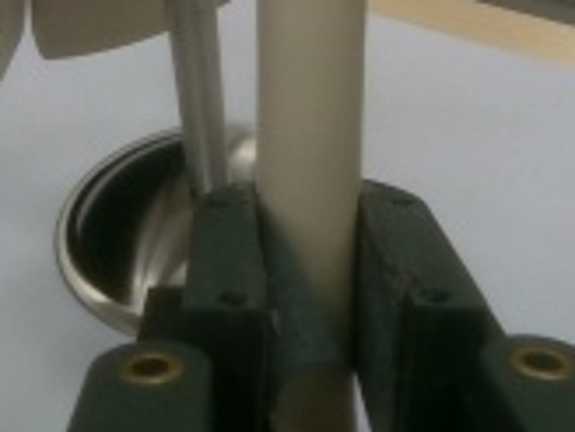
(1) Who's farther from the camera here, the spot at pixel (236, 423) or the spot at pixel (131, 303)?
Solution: the spot at pixel (131, 303)
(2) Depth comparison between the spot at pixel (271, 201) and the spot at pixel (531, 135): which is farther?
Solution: the spot at pixel (531, 135)
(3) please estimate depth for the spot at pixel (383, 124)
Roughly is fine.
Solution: 414 mm
